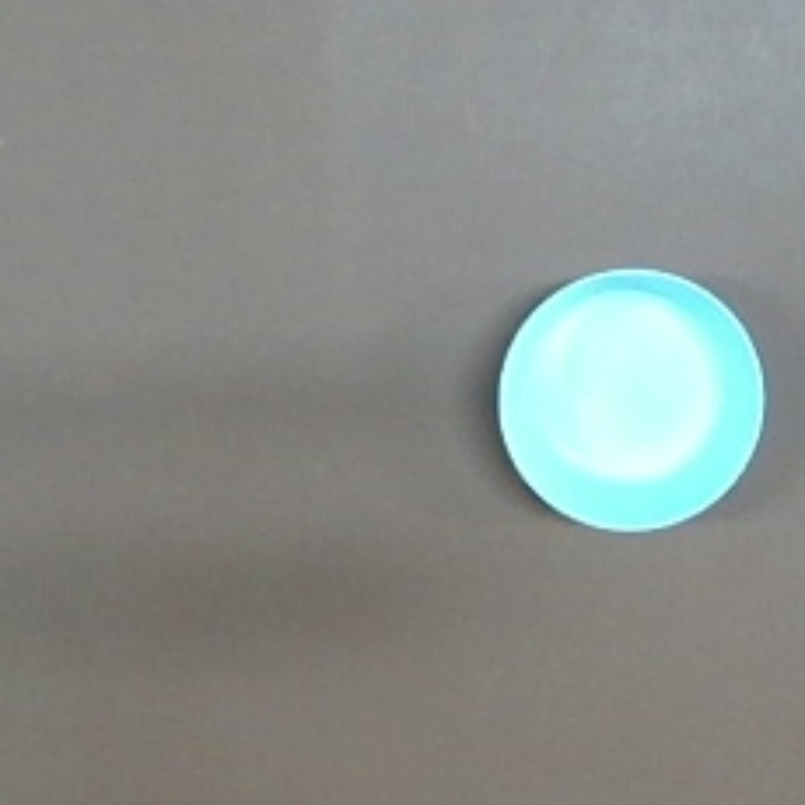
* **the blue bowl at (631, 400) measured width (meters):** 0.121
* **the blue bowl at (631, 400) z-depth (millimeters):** 636
